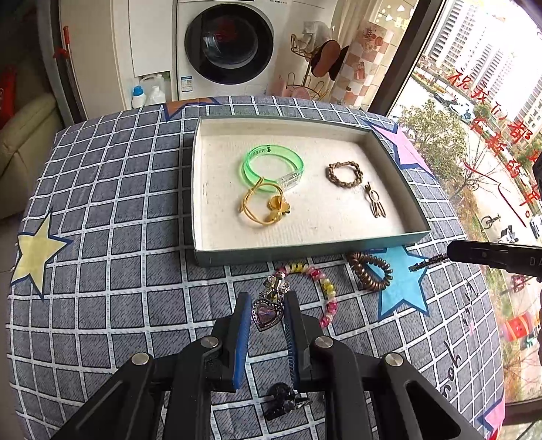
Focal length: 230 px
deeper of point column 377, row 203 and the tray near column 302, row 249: point column 377, row 203
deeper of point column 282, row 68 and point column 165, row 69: point column 282, row 68
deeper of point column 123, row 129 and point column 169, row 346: point column 123, row 129
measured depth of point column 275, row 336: 18.7 cm
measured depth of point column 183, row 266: 20.7 cm
